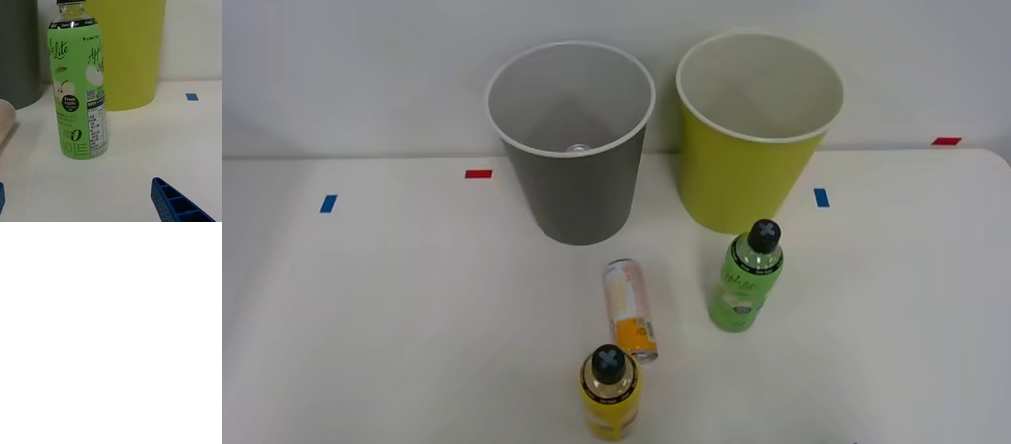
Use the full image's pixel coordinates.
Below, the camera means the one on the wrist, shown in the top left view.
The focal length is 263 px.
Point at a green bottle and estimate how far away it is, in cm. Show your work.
Pixel: (78, 78)
Opposite edges: (51, 73), (102, 66)
Apparent size = √((102 - 51)² + (73 - 66)²) = 51 px
Real size ≈ 5.9 cm
Depth = focal length · real size / apparent size = 263 · 5.9 / 51 = 30.4 cm
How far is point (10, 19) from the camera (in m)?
0.44
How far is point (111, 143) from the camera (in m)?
0.37
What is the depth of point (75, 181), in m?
0.30
